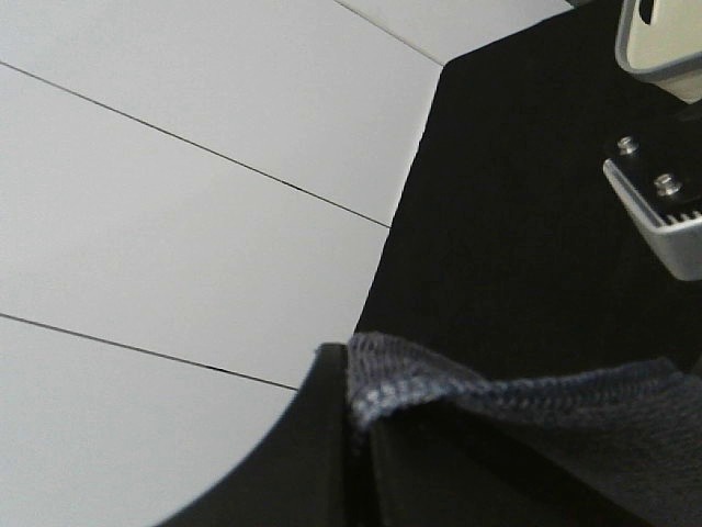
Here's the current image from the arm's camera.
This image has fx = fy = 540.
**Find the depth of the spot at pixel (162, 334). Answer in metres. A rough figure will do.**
approximately 1.10 m

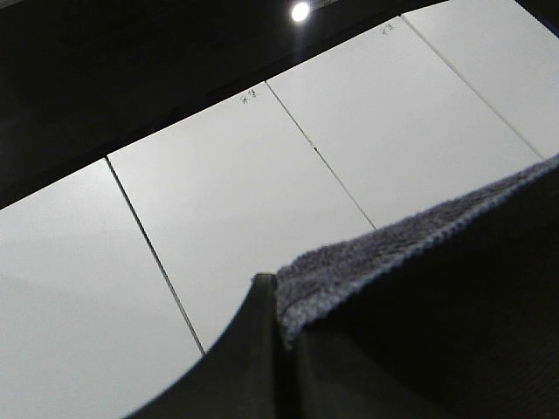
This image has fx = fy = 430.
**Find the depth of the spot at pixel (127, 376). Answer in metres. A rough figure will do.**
approximately 0.80 m

